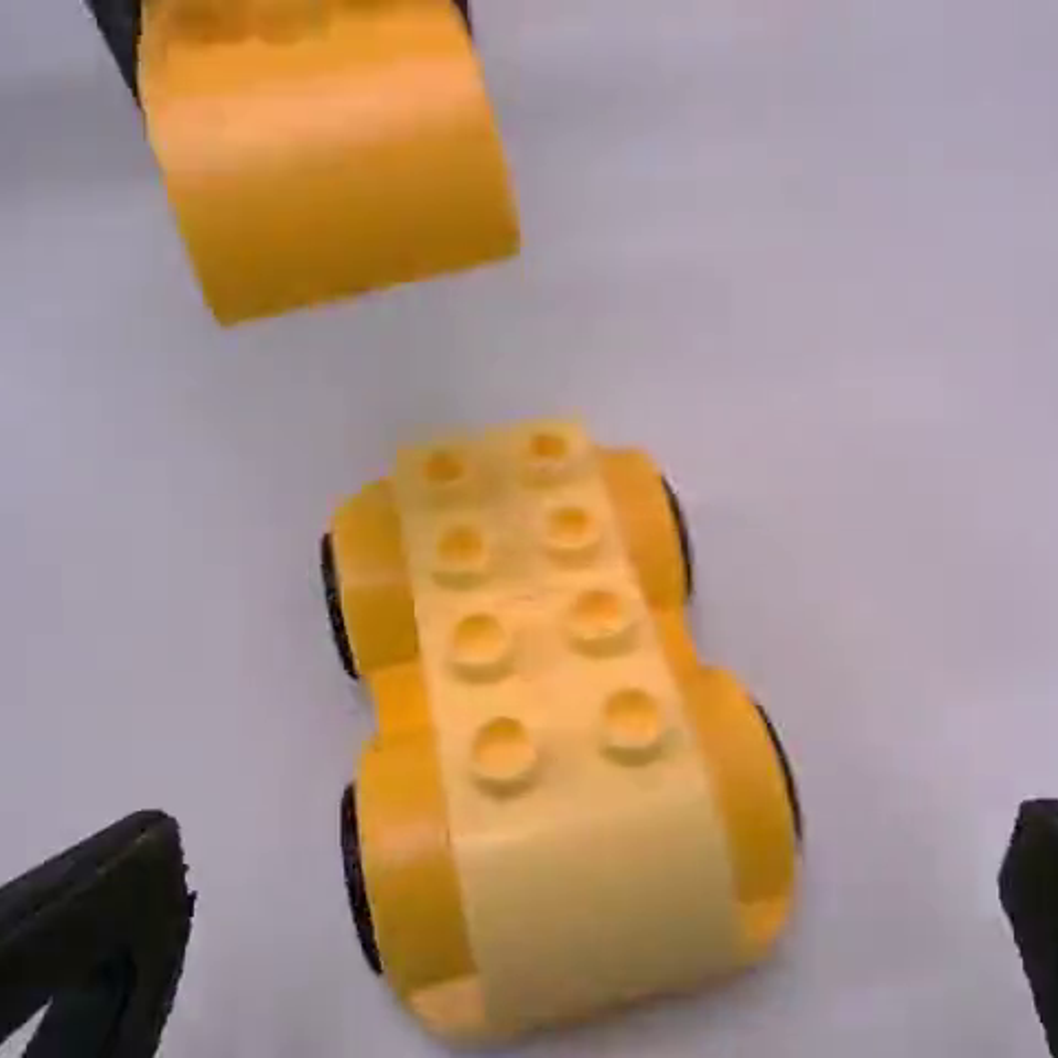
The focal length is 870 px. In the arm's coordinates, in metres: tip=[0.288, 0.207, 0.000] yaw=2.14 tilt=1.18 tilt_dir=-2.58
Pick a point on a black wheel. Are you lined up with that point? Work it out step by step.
Black wheel: at (358, 898)
Where the gripper would land, going straight down: (598, 884)
Error right in the image ≈ -0.031 m
Error up in the image ≈ 0.002 m
Image right, in the arm's axes = (cos(yaw), sin(yaw)) = (cos(2.14), sin(2.14)) = (-0.539, 0.842)
Image up, in the arm's axes = (-sin(yaw), cos(yaw)) = (-0.842, -0.539)
Move = error right · image right + error up · image up = -0.031 · (-0.539, 0.842) + 0.002 · (-0.842, -0.539) = (0.015, -0.027) m
Target = tip + move = (0.288, 0.207) + (0.015, -0.027) = (0.303, 0.180) m
Distance to move = √(0.015² + (-0.027)²) = 0.031 m
Lined up (within 0.02 m)? 0.031 ≥ 0.02, so no
